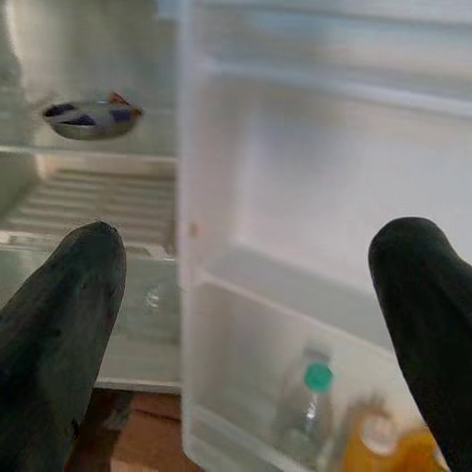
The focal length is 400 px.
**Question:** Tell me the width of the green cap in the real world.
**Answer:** around 2.9 centimetres

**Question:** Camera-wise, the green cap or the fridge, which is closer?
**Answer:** the fridge

